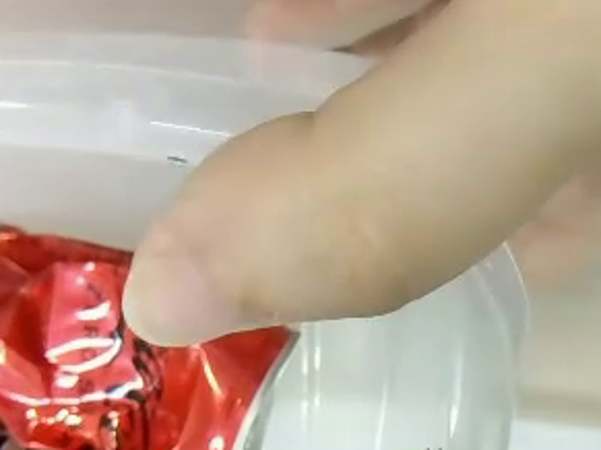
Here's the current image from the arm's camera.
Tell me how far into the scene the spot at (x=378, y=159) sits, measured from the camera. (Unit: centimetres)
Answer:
9.0 centimetres
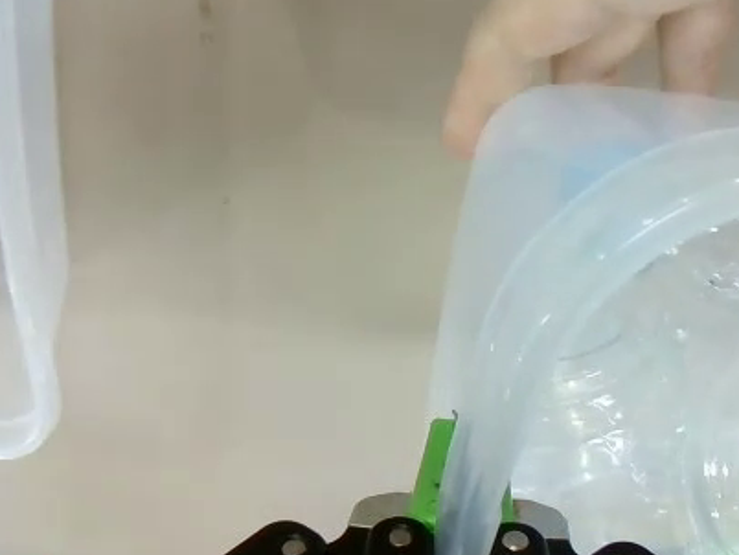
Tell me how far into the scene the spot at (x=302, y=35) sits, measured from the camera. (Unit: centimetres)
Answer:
26.6 centimetres
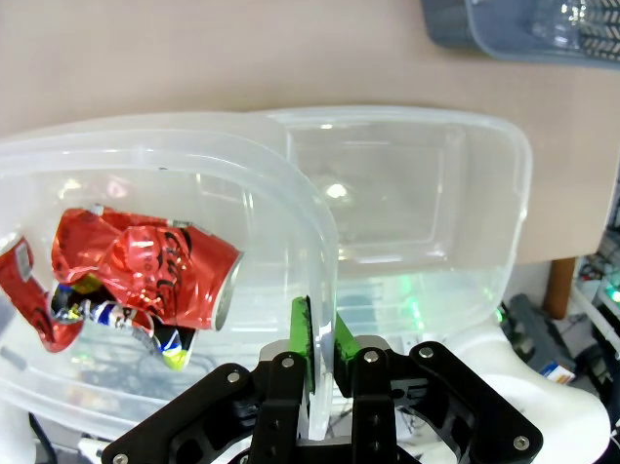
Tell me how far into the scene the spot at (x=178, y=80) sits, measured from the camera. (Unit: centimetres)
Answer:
31.1 centimetres
